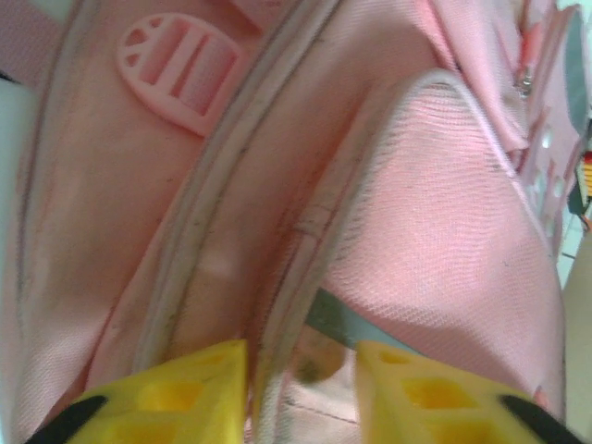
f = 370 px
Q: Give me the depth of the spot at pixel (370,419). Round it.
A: The spot at pixel (370,419) sits about 7 cm away.
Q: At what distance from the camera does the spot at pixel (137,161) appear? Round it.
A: Somewhere near 11 cm.
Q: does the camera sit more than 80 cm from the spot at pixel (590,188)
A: no
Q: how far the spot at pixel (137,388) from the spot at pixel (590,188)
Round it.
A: 64 cm or so.
